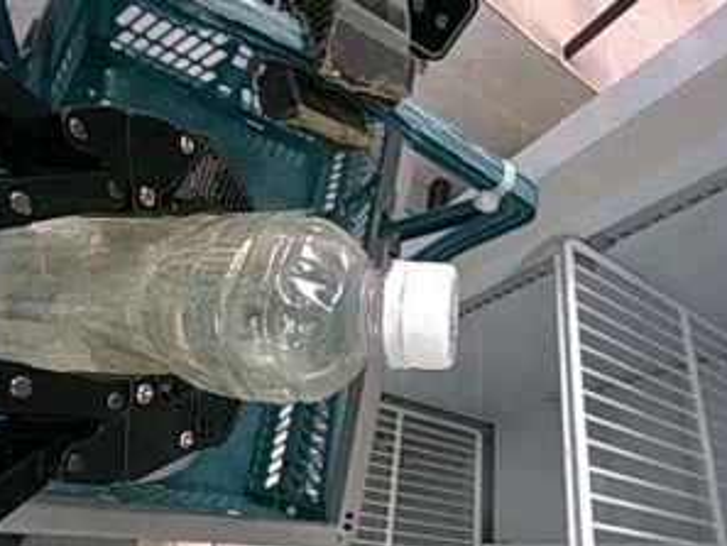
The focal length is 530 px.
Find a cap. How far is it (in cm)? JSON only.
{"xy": [422, 317], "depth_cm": 13.8}
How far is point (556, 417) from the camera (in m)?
0.801
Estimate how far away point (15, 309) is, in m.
0.146
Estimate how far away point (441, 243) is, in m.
0.254
